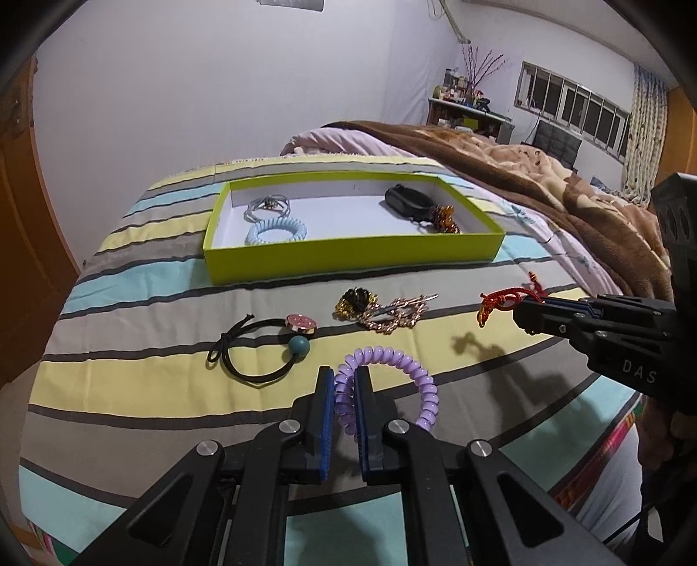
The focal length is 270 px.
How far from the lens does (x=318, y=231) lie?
0.842 feet

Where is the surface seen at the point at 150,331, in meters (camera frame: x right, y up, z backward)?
(-0.145, -0.020, -0.159)

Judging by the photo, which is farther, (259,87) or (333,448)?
(259,87)

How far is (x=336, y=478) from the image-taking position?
11.0cm

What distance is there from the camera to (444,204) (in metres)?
0.328

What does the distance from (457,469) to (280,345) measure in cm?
12.9

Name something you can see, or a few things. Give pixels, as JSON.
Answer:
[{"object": "springy purple coil hair tie", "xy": [404, 370]}]

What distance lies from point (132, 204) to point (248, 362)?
126.8 cm

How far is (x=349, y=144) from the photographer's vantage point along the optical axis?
0.625 metres

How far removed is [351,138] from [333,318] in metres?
0.641

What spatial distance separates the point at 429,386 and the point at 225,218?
0.249m

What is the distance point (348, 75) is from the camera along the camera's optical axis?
1216 millimetres

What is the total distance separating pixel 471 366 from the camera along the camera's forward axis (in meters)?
0.162

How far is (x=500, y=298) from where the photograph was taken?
0.507 feet

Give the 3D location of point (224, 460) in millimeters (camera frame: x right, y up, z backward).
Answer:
(-36, -46, -63)

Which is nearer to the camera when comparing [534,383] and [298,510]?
[298,510]

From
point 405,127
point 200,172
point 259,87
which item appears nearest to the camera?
point 200,172

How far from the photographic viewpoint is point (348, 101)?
4.450ft
